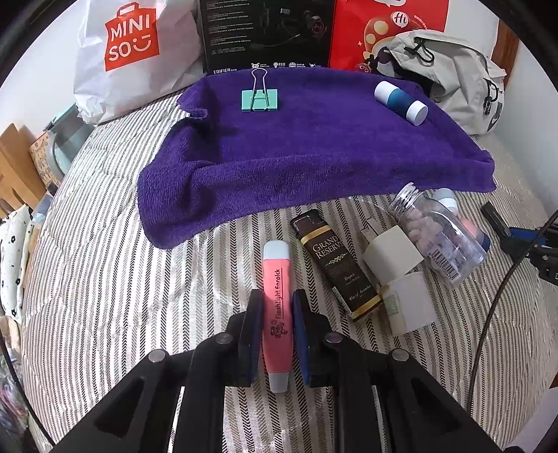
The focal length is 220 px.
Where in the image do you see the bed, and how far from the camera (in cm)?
[102,278], 12.5 cm

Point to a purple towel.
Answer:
(316, 161)

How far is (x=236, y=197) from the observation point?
0.484ft

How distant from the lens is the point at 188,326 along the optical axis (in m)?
0.113

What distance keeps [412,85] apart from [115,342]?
0.475 metres

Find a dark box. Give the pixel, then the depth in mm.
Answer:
[334, 264], 127 mm

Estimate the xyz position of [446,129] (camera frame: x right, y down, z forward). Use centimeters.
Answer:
(23.2, -14.0, 21.6)

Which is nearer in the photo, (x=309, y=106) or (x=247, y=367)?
(x=247, y=367)

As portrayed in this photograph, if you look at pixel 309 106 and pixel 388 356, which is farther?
pixel 309 106

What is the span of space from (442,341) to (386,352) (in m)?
0.048

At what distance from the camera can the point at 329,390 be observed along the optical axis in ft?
0.308

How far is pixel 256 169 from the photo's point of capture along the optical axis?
131 millimetres

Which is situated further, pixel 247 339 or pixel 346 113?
pixel 346 113

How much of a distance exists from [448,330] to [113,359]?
0.234 meters

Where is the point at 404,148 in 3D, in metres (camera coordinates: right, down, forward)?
(0.137, -0.087, 0.201)

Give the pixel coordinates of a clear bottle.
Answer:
(437, 232)

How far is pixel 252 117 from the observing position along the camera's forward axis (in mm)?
218

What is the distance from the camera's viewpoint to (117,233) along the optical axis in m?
0.148

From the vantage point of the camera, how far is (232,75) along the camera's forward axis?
0.771 ft

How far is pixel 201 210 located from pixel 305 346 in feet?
0.350

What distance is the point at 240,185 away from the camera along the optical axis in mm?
138
